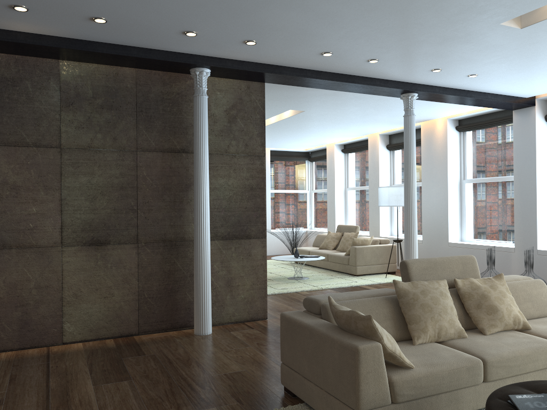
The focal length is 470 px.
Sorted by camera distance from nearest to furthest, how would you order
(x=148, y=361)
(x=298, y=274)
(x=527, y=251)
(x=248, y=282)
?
(x=148, y=361) < (x=248, y=282) < (x=527, y=251) < (x=298, y=274)

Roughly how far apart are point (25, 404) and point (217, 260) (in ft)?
8.36

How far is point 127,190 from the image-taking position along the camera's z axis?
16.7ft

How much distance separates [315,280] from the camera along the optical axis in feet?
28.4

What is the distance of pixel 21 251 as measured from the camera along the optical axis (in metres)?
4.66

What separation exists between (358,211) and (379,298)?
862 cm

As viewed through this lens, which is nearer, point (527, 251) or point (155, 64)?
point (155, 64)

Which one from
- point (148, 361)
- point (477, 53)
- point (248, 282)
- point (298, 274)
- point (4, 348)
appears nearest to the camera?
point (148, 361)

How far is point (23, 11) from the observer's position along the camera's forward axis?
3.83 m

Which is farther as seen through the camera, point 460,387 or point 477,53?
point 477,53

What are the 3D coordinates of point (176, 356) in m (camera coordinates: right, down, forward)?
(-0.90, 1.41, 4.41)

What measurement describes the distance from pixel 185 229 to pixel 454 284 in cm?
291

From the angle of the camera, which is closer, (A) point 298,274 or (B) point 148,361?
(B) point 148,361

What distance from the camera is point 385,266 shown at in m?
9.40

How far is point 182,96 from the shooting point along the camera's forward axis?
17.6ft

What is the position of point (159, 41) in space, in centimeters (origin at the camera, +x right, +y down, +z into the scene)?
(-110, -158, 460)

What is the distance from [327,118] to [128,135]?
454cm

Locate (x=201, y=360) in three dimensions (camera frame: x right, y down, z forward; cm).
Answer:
(-65, 141, 429)

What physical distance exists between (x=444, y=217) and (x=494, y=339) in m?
5.81

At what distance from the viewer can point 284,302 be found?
22.4 feet

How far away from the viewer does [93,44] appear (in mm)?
4556

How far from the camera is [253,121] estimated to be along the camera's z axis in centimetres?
573

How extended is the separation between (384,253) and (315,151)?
5.25 metres
